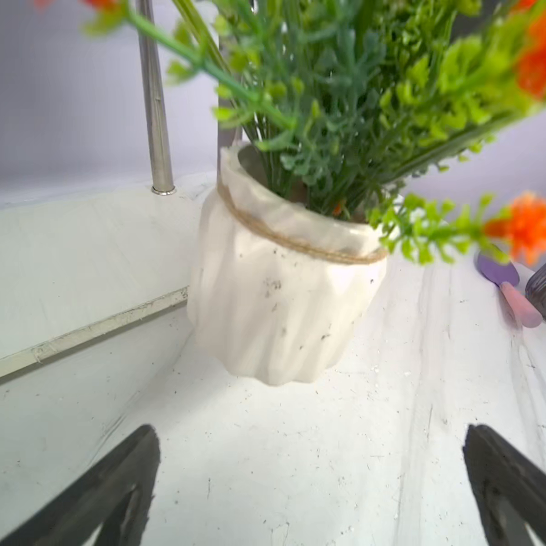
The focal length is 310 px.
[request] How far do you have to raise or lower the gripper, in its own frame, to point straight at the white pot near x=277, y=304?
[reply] Up by 2.1 centimetres.
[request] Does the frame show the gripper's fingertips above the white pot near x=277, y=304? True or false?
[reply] False.
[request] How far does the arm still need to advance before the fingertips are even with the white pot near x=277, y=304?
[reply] Approximately 4.2 centimetres.
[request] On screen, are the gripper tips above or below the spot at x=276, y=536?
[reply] Above.
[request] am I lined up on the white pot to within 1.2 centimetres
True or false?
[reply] False.
